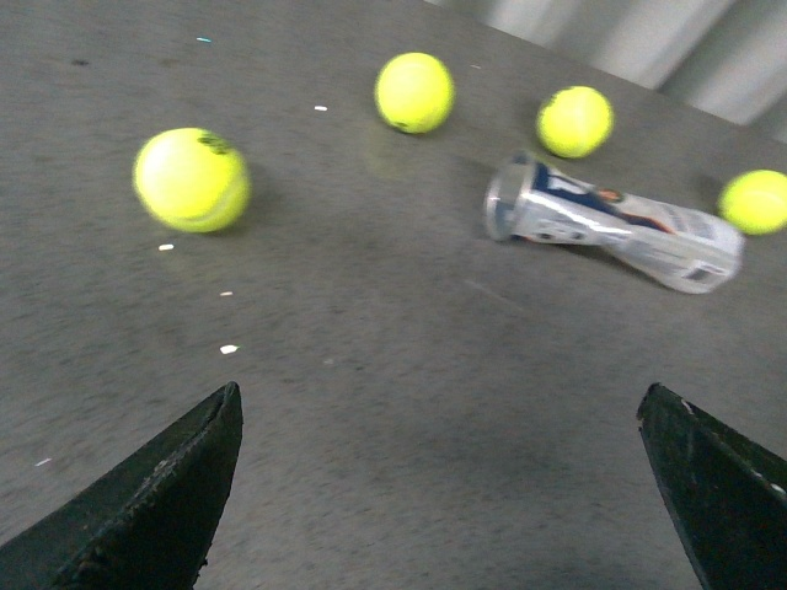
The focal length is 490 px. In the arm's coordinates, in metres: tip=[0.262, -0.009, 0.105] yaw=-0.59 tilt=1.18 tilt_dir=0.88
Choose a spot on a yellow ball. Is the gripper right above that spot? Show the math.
Yellow ball: at (192, 184)
Where the gripper would land: (309, 564)
Offset right in the picture ≈ -0.100 m
Offset up in the picture ≈ 0.183 m
Picture right, in the arm's axes = (cos(yaw), sin(yaw)) = (cos(-0.59), sin(-0.59)) = (0.831, -0.556)
Picture up, in the arm's axes = (-sin(yaw), cos(yaw)) = (0.556, 0.831)
Move = offset right × picture right + offset up × picture up = -0.100 × (0.831, -0.556) + 0.183 × (0.556, 0.831) = (0.019, 0.208) m
New position = tip + move = (0.262, -0.009) + (0.019, 0.208) = (0.281, 0.199) m
Distance to move = √(0.019² + 0.208²) = 0.209 m
Lined up (within 0.02 m)? 0.209 ≥ 0.02, so no
